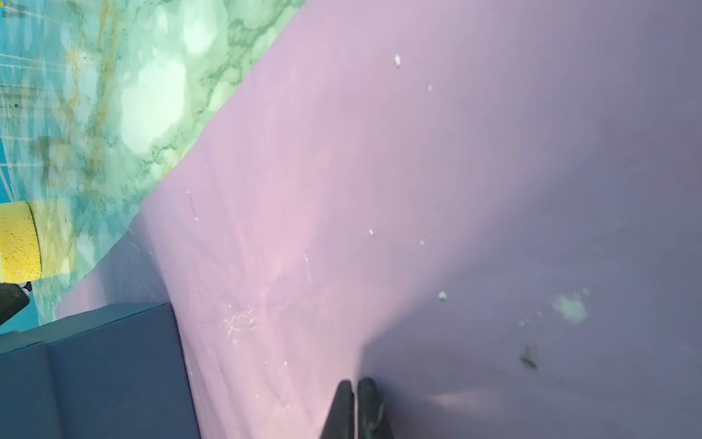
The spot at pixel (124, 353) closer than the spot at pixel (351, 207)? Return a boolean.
false
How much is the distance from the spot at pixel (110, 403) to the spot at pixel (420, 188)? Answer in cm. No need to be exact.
roughly 17 centimetres
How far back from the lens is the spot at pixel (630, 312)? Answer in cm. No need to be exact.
roughly 6 centimetres
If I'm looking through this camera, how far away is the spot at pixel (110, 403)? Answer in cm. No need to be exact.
roughly 15 centimetres
